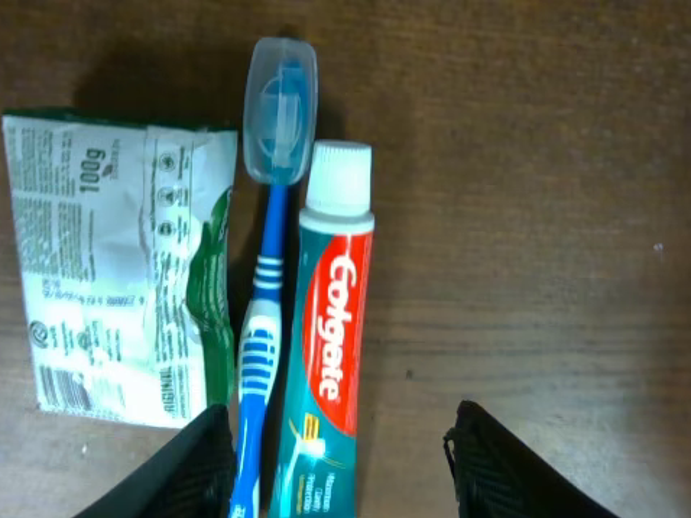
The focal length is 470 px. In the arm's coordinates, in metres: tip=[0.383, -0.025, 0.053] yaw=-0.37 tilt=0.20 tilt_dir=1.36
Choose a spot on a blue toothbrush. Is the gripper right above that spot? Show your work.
Blue toothbrush: at (279, 120)
Going straight down, the gripper lands at: (349, 340)
Offset right in the image ≈ -0.018 m
Offset up in the image ≈ 0.062 m
Image right, in the arm's axes = (cos(yaw), sin(yaw)) = (cos(-0.37), sin(-0.37)) = (0.932, -0.362)
Image up, in the arm's axes = (-sin(yaw), cos(yaw)) = (0.362, 0.932)
Move = offset right * image right + offset up * image up = -0.018 * (0.932, -0.362) + 0.062 * (0.362, 0.932) = (0.006, 0.064) m
Goal = tip + move = (0.383, -0.025) + (0.006, 0.064) = (0.389, 0.039) m
Distance to move = sqrt(0.006^2 + 0.064^2) = 0.064 m
Lined up (within 0.02 m)? 0.064 >= 0.02, so no
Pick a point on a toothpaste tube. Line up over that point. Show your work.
Toothpaste tube: at (314, 470)
Going straight down, the gripper lands at: (349, 340)
Offset right in the image ≈ -0.011 m
Offset up in the image ≈ -0.048 m
Image right, in the arm's axes = (cos(yaw), sin(yaw)) = (cos(-0.37), sin(-0.37)) = (0.932, -0.362)
Image up, in the arm's axes = (-sin(yaw), cos(yaw)) = (0.362, 0.932)
Move = offset right * image right + offset up * image up = -0.011 * (0.932, -0.362) + (-0.048) * (0.362, 0.932) = (-0.028, -0.041) m
Goal = tip + move = (0.383, -0.025) + (-0.028, -0.041) = (0.355, -0.066) m
Distance to move = sqrt((-0.028)^2 + (-0.041)^2) = 0.050 m
Lined up before moving (within 0.02 m)? 0.050 >= 0.02, so no
